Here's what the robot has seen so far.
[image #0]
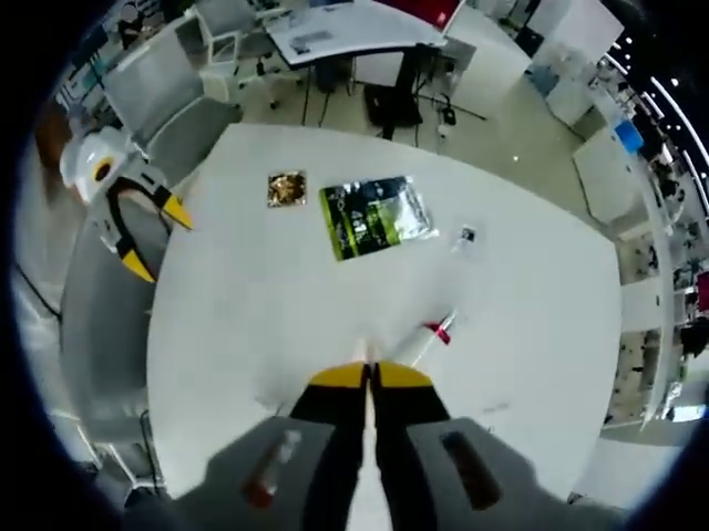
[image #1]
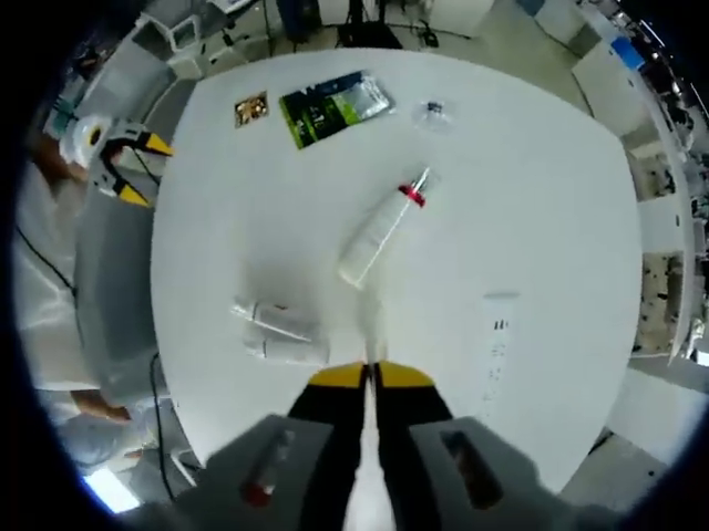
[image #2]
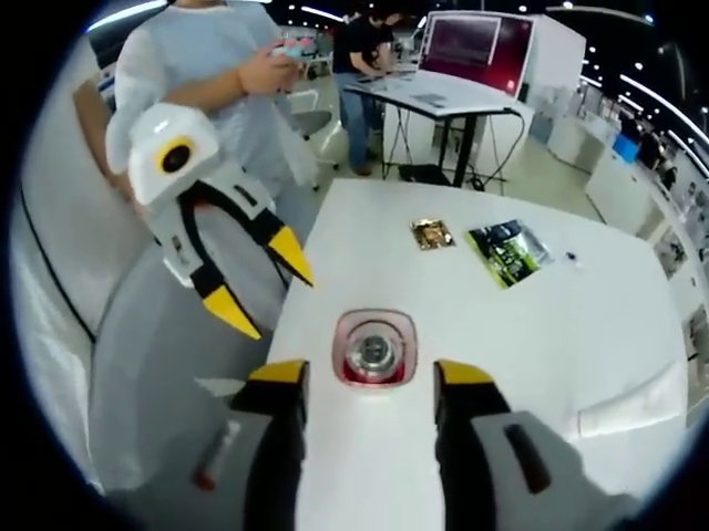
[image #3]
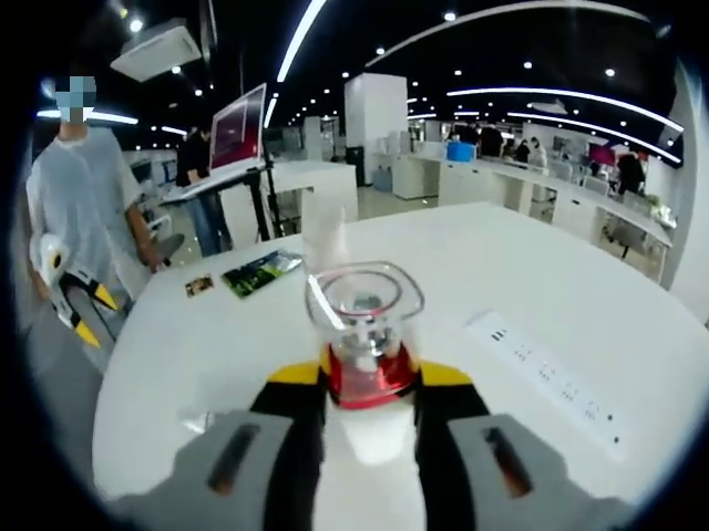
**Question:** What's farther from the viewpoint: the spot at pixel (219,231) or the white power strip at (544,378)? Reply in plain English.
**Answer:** The spot at pixel (219,231) is the farther one.

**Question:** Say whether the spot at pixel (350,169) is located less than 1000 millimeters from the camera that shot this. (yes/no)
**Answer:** no

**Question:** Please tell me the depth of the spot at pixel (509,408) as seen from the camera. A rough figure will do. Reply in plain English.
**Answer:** That's 163 millimeters.

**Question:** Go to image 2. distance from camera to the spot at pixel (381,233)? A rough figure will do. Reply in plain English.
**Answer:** About 369 millimeters.

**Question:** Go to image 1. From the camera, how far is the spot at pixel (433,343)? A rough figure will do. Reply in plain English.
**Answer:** About 290 millimeters.

